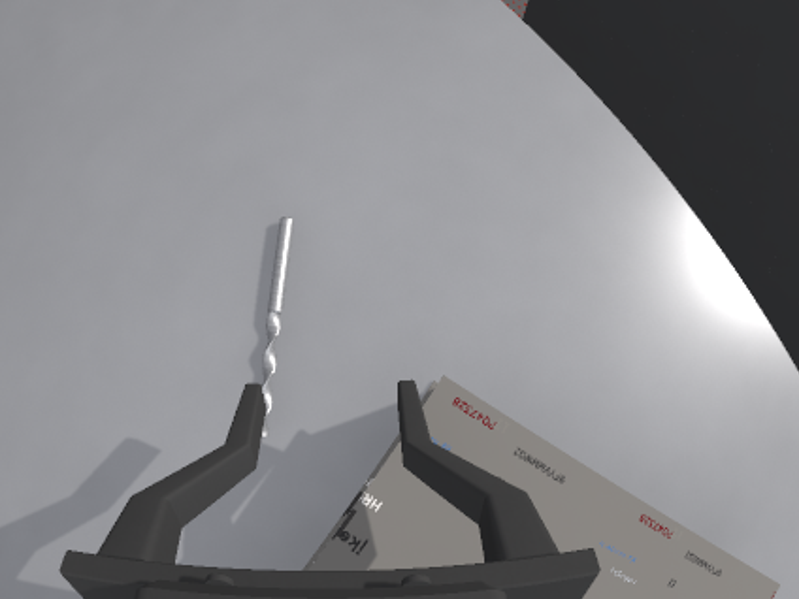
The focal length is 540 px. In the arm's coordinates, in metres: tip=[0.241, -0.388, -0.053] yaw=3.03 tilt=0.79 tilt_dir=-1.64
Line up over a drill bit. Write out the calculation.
Drill bit: pixel (276, 309)
Going straight down, the gripper lands at: (341, 398)
Offset right in the picture ≈ -0.020 m
Offset up in the picture ≈ 0.029 m
Picture right, in the arm's axes = (cos(yaw), sin(yaw)) = (cos(3.03), sin(3.03)) = (-0.994, 0.111)
Picture up, in the arm's axes = (-sin(yaw), cos(yaw)) = (-0.111, -0.994)
Move = offset right * picture right + offset up * picture up = -0.020 * (-0.994, 0.111) + 0.029 * (-0.111, -0.994) = (0.017, -0.031) m
New position = tip + move = (0.241, -0.388) + (0.017, -0.031) = (0.258, -0.419) m
Distance to move = sqrt(0.017^2 + (-0.031)^2) = 0.035 m
Lined up before moving (within 0.02 m)? 0.035 >= 0.02, so no
